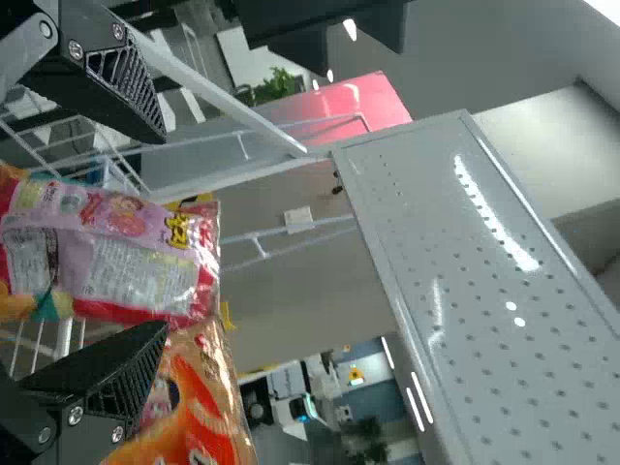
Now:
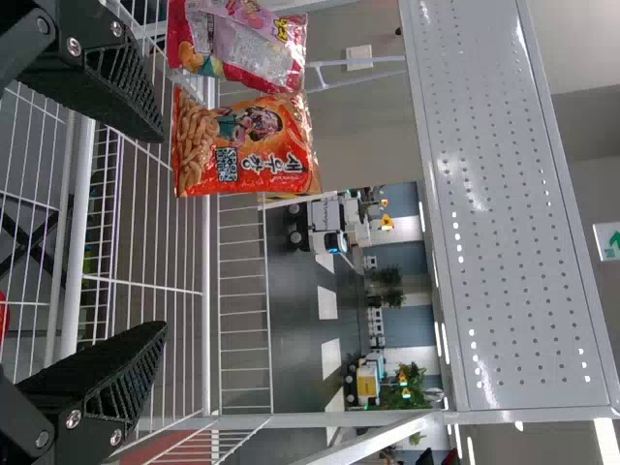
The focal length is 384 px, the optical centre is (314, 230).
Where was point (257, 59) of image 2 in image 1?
[134, 283]
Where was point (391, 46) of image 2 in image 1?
[332, 205]
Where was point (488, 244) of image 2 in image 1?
out of view
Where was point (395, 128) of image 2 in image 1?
[351, 289]
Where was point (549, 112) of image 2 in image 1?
[606, 306]
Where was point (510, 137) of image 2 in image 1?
[565, 356]
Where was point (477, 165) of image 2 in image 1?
[533, 419]
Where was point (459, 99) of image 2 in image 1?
[464, 302]
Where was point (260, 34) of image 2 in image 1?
[139, 244]
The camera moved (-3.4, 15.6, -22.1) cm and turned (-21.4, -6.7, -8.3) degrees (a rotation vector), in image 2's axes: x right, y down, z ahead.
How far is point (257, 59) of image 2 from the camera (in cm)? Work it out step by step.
Same point in image 1: (134, 283)
Lens distortion: small
Without the rotation = (134, 283) rotated by (21.4, 6.7, 8.3) degrees = (187, 115)
Parallax in x = 187 - 257 = -70 px
Pixels from centre = 187 - 314 = -127 px
Depth = (focal length · move right - pixels from centre · move ahead) / parallax = (384 · (-3.4) - (-127) · (-22.1)) / (-70) = (-1305.6 - 2806.7) / (-70) = -4112.3 / (-70) = 58.7 cm
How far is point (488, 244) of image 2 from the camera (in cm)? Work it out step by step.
Same point in image 1: out of view, so can't triangulate
Depth by eye ≈ 52.0 cm
